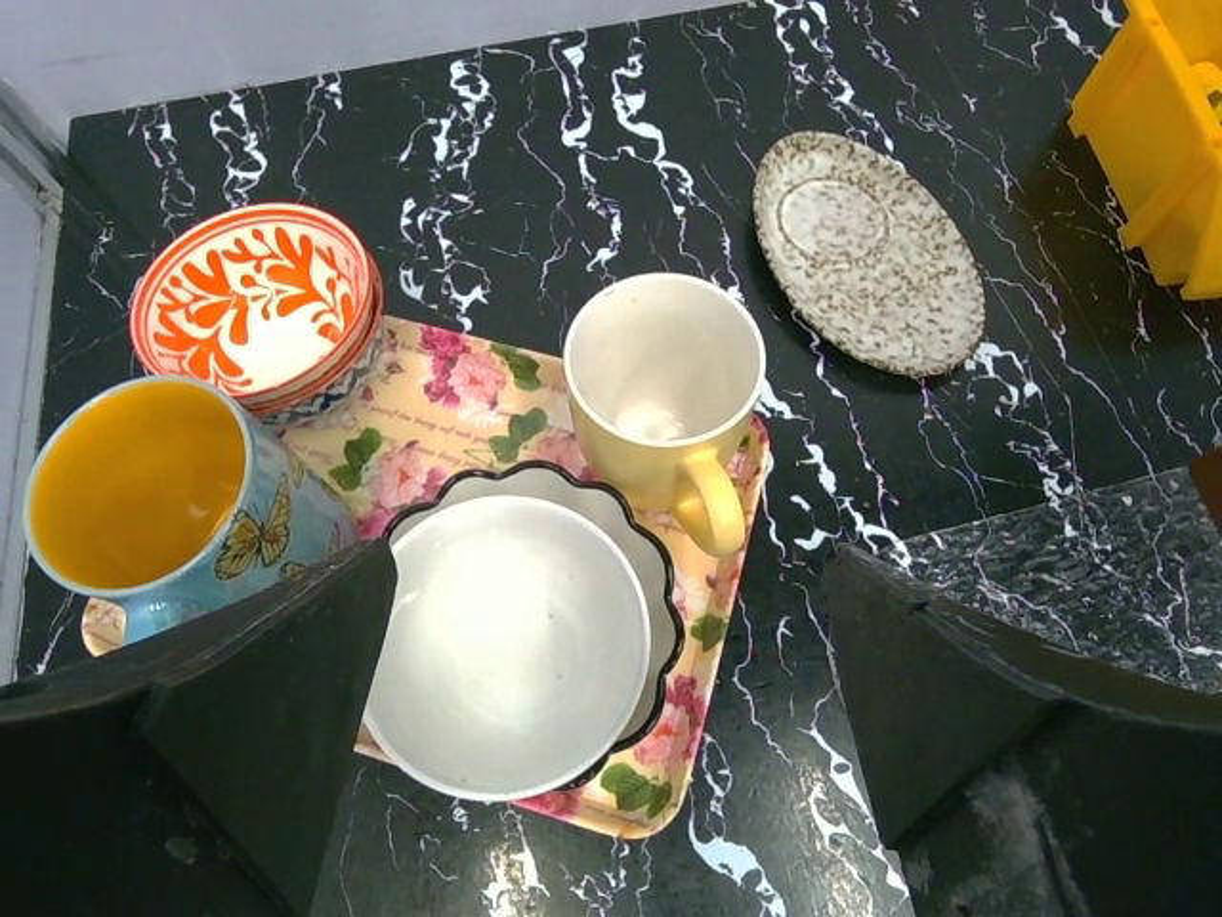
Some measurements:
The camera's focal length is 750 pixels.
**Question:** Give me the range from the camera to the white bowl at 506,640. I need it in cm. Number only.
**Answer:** 33.6

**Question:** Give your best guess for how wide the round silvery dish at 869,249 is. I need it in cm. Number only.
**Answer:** 17.0

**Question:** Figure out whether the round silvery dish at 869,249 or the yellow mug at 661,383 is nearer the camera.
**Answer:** yellow mug

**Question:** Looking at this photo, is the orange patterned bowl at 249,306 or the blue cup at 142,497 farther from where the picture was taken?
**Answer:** orange patterned bowl

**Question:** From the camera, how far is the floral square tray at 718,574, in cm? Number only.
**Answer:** 36.3

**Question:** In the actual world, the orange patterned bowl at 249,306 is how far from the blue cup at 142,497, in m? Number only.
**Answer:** 0.129

